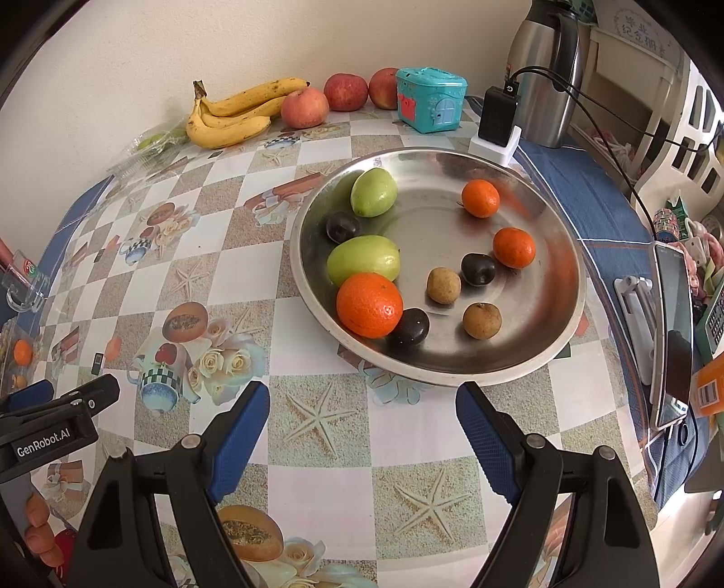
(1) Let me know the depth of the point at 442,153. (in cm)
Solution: 23.6 cm
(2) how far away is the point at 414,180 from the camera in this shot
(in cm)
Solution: 25.2 cm
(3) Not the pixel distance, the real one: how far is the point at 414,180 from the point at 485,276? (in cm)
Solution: 13.1 cm
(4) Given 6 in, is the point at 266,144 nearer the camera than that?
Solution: no
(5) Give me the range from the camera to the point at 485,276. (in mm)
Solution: 184 mm
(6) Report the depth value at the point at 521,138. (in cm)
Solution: 31.7 cm
